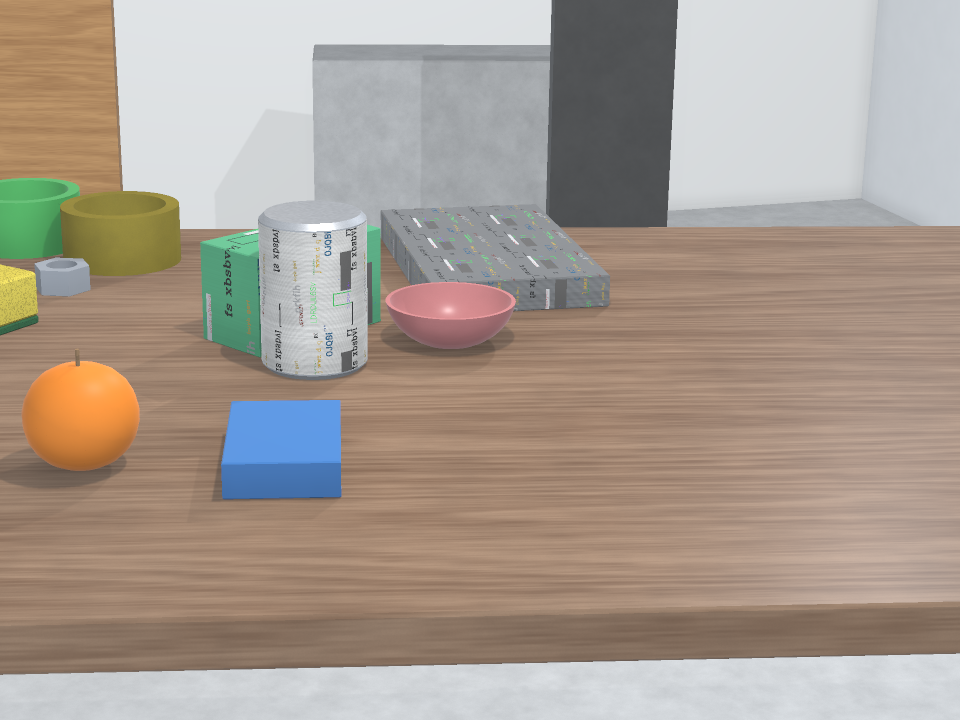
camera depth of point (x=519, y=219) = 1.55 m
measured depth of point (x=593, y=160) = 3.89 m
distance between point (x=404, y=99) and the box near (x=282, y=450) = 3.49 m
the nut near (x=62, y=277) / point (x=484, y=192) distance = 3.19 m
the nut near (x=62, y=277) camera distance = 1.40 m
point (x=484, y=192) observed depth = 4.54 m
